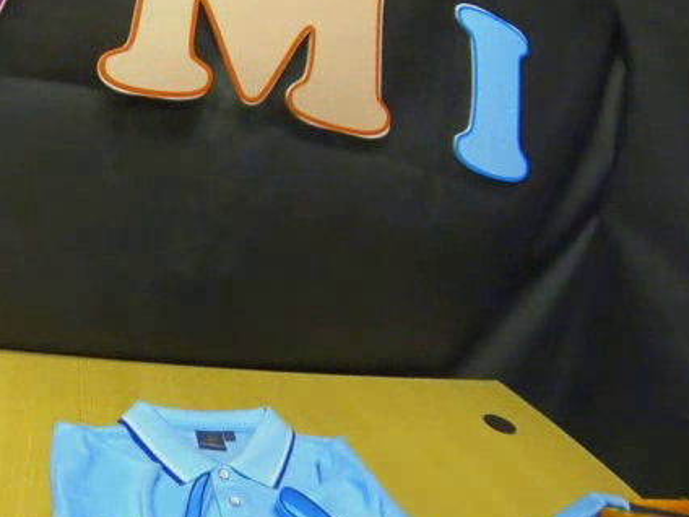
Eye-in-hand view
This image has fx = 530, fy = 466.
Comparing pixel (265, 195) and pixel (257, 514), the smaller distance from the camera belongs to pixel (257, 514).
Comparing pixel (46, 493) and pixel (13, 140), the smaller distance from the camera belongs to pixel (46, 493).
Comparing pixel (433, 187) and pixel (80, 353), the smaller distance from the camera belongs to pixel (80, 353).
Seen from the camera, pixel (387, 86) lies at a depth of 59.2 cm.
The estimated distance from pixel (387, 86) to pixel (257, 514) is 51.6 cm.
